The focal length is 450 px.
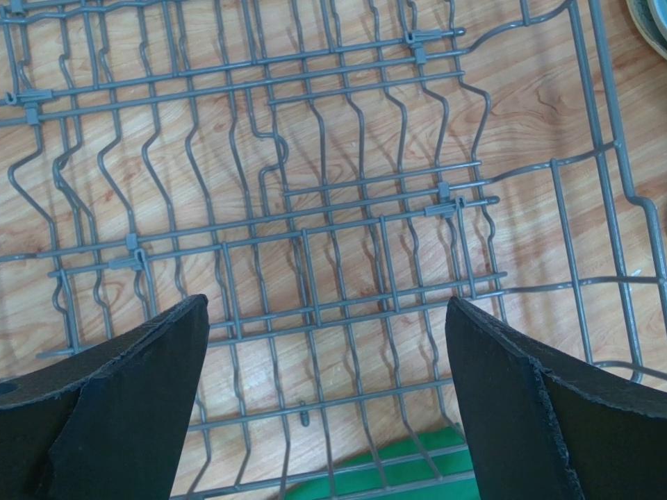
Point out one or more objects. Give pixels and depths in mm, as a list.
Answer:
- dish rack (348,207): 340 mm

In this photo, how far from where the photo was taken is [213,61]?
0.34 metres

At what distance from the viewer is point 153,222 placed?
33.5 cm

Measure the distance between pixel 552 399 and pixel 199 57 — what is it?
1.130ft

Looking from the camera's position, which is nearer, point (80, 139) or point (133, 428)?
point (133, 428)

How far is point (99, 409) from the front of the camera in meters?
0.08

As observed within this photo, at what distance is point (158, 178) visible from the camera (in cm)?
31.3

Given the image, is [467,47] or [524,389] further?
[467,47]

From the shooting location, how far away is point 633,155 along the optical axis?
14.11 inches

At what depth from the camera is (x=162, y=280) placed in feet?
1.09

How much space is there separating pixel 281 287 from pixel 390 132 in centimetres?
14.4

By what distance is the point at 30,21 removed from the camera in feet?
1.10

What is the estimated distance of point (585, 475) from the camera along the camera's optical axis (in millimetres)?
68

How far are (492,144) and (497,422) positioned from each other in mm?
291

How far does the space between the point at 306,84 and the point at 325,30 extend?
4.5cm

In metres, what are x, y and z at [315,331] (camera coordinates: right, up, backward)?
(-0.013, -0.061, -0.338)

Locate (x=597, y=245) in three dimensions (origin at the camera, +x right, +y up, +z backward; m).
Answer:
(0.207, 0.003, -0.354)

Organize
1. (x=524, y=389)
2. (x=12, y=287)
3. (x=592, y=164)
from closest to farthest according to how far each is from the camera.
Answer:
(x=524, y=389) → (x=12, y=287) → (x=592, y=164)
